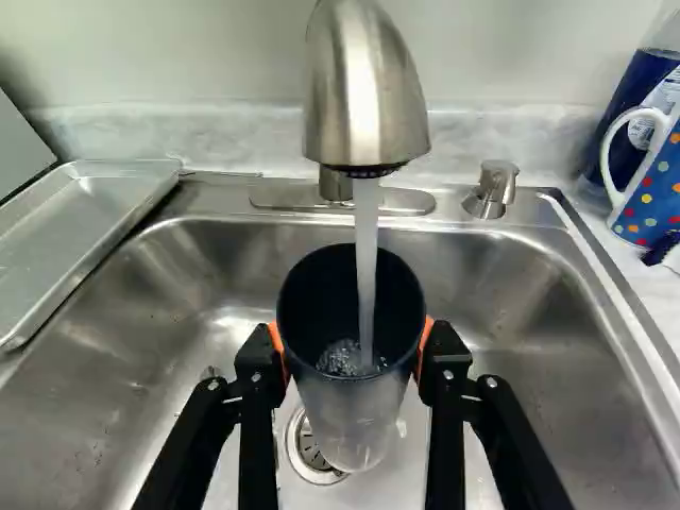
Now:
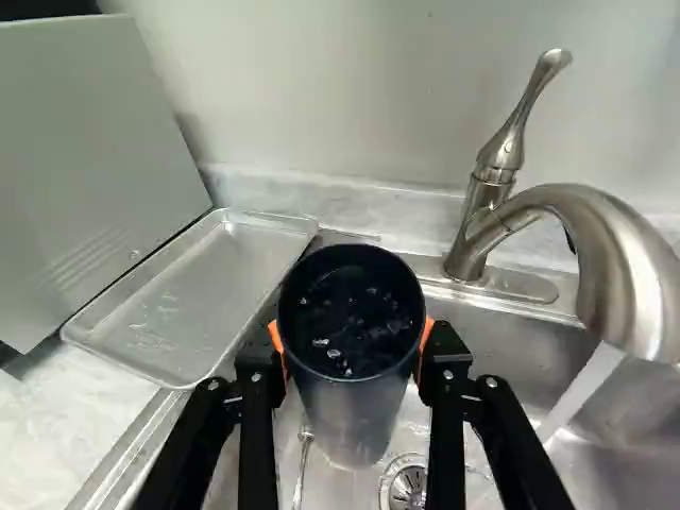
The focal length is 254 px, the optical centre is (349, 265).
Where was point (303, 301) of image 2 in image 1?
moved
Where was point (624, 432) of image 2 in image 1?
[512, 333]
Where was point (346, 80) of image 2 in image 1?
out of view
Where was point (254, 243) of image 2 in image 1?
[111, 197]
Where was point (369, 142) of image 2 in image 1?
[217, 53]
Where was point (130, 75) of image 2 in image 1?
out of view
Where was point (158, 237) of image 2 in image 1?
out of view
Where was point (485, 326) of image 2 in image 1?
hidden
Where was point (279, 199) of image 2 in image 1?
[137, 141]
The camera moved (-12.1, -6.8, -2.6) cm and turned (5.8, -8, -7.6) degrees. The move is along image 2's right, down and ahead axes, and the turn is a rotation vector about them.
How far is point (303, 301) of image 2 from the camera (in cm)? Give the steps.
Same point in image 1: it moved, so can't triangulate
Depth by eye ≈ 14.7 cm
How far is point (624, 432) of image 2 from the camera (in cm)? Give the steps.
Same point in image 1: (512, 333)
Lens distortion: too large to triangulate
Depth by eye ≈ 32.6 cm
